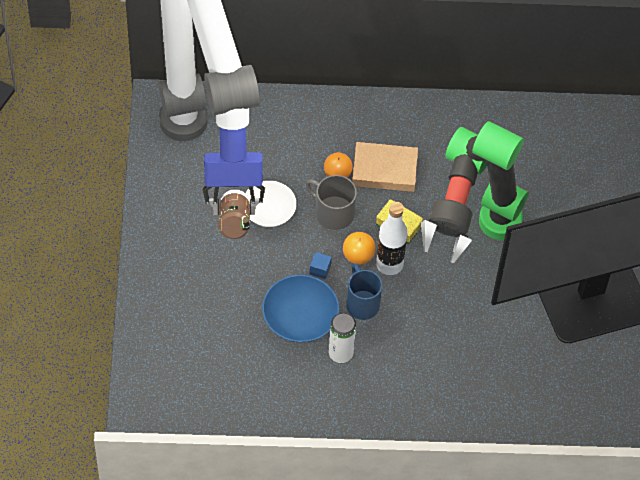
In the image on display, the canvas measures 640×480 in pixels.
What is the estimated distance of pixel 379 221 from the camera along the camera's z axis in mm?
4642

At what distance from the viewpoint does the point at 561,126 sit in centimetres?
481.8

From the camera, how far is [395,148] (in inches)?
186.51

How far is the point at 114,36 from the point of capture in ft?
18.718

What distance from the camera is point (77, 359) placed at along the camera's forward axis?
5.190 m

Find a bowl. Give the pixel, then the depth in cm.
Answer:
(300, 308), 454.3 cm

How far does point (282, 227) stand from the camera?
15.266ft

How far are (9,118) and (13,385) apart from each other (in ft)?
2.611

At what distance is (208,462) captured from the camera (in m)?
4.304

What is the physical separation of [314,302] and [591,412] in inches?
25.19

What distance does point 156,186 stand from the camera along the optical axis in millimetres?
4698

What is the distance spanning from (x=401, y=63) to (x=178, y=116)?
546 mm

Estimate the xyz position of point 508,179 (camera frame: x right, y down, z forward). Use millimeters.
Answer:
(394, -127, 4385)

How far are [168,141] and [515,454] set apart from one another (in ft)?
3.664

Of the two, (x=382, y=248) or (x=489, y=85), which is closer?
(x=382, y=248)

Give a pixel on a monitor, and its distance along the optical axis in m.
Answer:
[577,267], 4.409 m

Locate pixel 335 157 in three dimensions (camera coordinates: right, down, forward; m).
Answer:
(0.035, -0.184, 4.684)

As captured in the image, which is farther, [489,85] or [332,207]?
[489,85]

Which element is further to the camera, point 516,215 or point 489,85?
point 489,85
